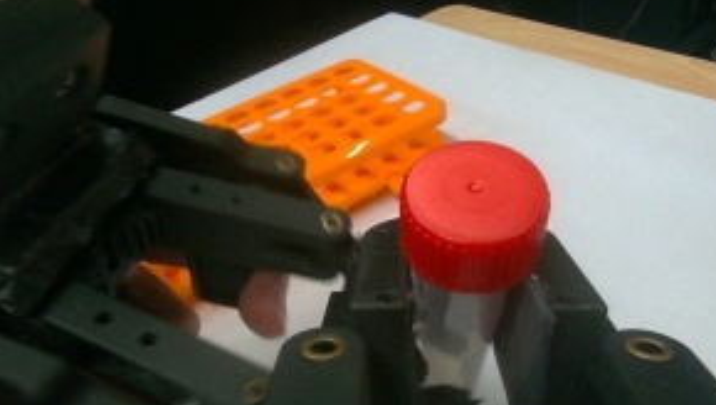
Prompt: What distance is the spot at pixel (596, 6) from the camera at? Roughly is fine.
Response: ~57 inches.

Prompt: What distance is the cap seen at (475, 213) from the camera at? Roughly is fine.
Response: ~3 inches.

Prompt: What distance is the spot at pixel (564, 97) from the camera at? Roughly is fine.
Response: ~17 inches.

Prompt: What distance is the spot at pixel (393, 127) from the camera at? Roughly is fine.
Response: ~13 inches.

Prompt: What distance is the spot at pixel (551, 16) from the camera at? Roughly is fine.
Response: ~59 inches.

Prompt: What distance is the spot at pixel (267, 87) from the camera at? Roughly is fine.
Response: ~21 inches.

